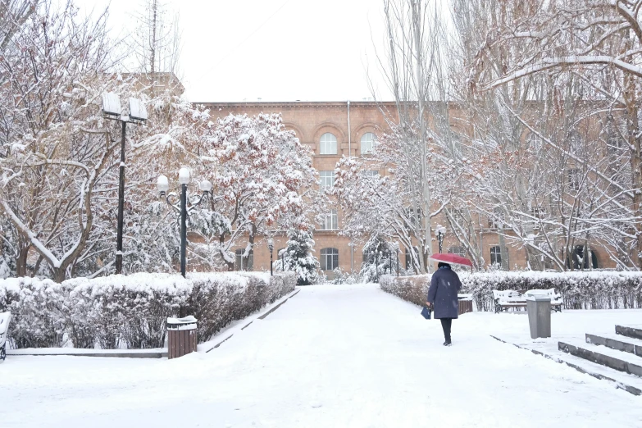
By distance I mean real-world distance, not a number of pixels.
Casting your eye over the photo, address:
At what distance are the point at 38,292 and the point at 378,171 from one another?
3626cm

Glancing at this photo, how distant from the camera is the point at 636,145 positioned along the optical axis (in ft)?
54.2

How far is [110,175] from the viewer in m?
16.7

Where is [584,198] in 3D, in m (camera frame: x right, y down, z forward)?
(9.94, -0.60, 20.33)

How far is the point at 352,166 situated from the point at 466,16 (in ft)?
39.3

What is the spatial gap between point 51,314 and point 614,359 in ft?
28.4

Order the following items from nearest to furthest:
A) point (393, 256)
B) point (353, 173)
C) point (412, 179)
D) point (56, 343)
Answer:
point (56, 343)
point (412, 179)
point (353, 173)
point (393, 256)

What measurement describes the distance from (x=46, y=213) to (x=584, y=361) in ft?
48.5

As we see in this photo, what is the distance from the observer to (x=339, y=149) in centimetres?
4872

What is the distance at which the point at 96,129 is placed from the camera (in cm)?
1464

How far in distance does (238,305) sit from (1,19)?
390 inches

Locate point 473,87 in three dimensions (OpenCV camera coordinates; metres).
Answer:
(2.26, -1.88, 7.98)

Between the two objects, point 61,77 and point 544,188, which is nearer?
point 61,77

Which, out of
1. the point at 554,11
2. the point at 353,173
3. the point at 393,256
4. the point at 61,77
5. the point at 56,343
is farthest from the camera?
the point at 393,256

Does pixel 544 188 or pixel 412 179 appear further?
pixel 412 179

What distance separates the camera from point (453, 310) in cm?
951

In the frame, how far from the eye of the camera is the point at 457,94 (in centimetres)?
2202

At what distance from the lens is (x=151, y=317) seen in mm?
8969

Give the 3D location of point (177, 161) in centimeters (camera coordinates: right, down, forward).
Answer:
(-409, -151, 1534)

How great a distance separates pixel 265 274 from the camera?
1980cm

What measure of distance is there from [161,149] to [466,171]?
12363 mm

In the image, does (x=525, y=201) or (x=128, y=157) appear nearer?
(x=128, y=157)

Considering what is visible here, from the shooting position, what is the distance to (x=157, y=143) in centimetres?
1387
